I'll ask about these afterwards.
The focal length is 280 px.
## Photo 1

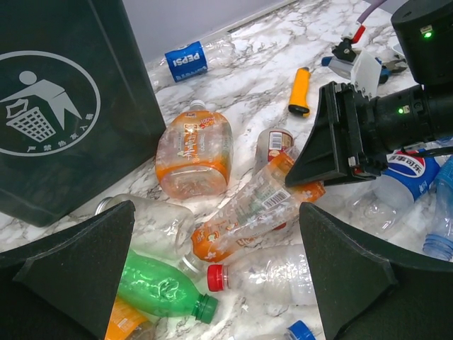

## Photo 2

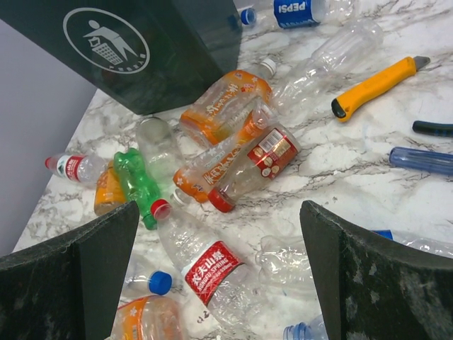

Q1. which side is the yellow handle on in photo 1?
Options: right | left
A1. right

